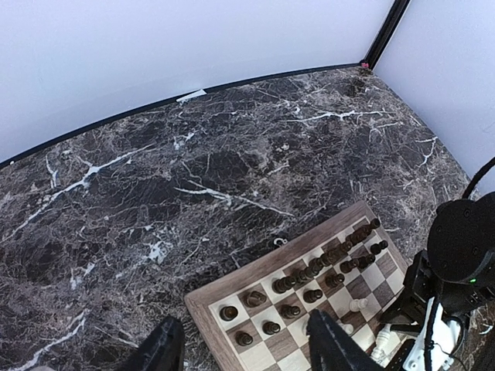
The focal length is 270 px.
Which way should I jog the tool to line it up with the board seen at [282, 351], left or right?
Right
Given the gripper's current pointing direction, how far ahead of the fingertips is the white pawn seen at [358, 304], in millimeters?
Roughly 131 mm
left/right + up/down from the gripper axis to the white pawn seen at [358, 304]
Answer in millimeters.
Right: 137 mm and down: 153 mm
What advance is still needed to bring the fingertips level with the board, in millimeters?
Roughly 92 mm
